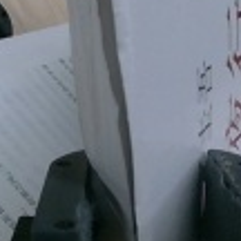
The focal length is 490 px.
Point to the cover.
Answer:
[206,41]

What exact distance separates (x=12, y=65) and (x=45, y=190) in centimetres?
14.0

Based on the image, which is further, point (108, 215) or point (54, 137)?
point (54, 137)

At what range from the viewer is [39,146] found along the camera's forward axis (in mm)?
200

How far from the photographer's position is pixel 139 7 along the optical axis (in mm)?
82

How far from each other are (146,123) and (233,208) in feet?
0.071

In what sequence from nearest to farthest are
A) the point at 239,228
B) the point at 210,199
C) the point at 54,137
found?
the point at 239,228 → the point at 210,199 → the point at 54,137

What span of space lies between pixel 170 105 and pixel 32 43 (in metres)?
0.150

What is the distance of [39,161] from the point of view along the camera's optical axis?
19.6cm

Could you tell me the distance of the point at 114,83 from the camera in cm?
8.2

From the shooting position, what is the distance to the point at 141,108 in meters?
0.085

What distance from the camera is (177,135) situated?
0.314 ft

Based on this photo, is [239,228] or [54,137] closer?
[239,228]

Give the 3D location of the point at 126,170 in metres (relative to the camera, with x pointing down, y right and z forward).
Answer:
(0.009, 0.001, 0.085)

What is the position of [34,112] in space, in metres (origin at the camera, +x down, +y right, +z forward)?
(-0.003, -0.037, 0.208)

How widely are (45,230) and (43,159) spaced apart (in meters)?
0.126

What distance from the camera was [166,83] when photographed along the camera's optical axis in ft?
0.298

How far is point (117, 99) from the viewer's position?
0.082m
